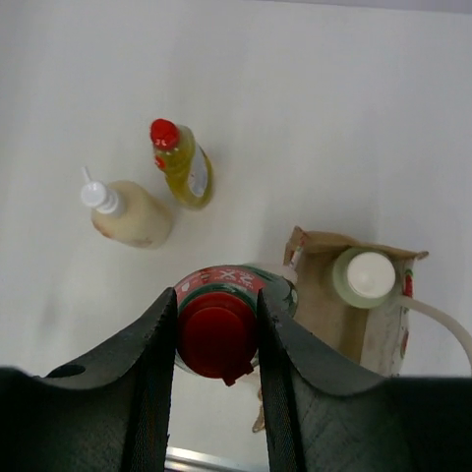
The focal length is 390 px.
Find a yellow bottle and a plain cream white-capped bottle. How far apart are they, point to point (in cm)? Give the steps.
Yellow bottle: pixel (182, 159), depth ~ 43.3 cm
Plain cream white-capped bottle: pixel (130, 216), depth ~ 46.3 cm
Gap in the image plane ~ 9.1 cm
Depth gap = 46.3 - 43.3 = 3.0 cm
Total distance = sqrt(gap in the image plane**2 + depth gap**2) = sqrt(9.1**2 + 3.0**2) = 9.6 cm
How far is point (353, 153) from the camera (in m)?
0.573
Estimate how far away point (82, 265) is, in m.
0.590
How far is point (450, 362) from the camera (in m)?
0.520
